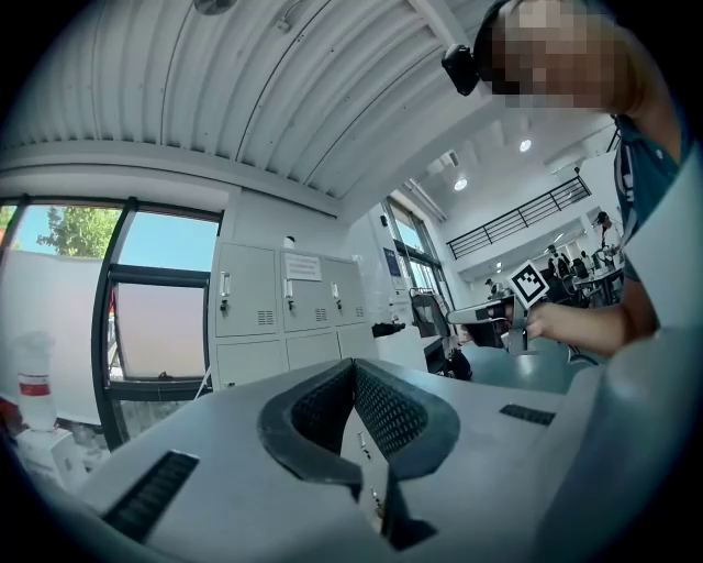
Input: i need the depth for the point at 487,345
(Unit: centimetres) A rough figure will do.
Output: 28 cm.
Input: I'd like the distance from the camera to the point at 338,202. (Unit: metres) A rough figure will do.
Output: 2.04 m.
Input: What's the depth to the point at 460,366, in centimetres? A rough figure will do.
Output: 203 cm.
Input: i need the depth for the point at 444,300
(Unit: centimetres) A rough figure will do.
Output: 282 cm.
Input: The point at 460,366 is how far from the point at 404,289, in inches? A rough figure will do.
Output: 58 in.
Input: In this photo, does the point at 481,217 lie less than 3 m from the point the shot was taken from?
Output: Nope.
